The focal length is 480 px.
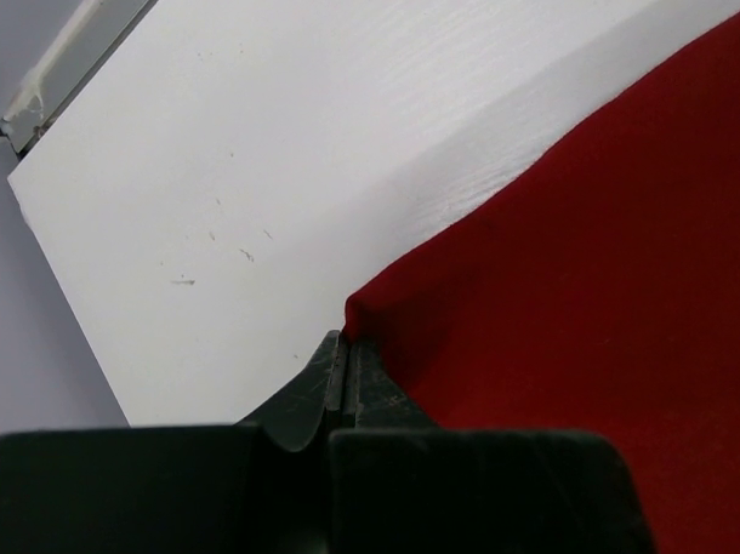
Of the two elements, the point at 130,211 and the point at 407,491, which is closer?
the point at 407,491

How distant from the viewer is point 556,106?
0.566ft

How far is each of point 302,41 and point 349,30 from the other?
0.081ft

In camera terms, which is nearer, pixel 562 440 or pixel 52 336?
pixel 562 440

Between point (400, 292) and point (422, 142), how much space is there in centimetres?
6.8

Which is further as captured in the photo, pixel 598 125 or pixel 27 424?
pixel 27 424

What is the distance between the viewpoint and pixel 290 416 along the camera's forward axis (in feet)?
0.27

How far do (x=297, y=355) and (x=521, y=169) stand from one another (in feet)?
0.49

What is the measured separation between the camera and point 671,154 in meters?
0.14

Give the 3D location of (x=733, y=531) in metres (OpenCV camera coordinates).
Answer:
(0.124, 0.087, 0.158)

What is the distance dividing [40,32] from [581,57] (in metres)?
0.31

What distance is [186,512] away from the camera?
0.099ft

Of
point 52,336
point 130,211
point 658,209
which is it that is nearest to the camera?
point 658,209

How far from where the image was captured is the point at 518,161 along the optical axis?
183mm

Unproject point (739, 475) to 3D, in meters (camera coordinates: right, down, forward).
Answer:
(0.122, 0.066, 0.153)

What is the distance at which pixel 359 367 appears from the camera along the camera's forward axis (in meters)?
0.11

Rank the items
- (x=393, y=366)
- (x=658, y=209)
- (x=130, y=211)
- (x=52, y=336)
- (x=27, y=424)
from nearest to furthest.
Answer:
(x=658, y=209) → (x=393, y=366) → (x=130, y=211) → (x=27, y=424) → (x=52, y=336)

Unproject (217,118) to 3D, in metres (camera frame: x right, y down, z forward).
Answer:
(-0.078, -0.082, 0.246)

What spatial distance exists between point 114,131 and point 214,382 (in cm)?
16.3

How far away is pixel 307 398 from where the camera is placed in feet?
0.30

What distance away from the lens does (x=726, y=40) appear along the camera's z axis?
0.14 metres

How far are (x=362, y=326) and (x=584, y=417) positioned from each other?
0.09 meters

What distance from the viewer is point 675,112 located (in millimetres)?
140
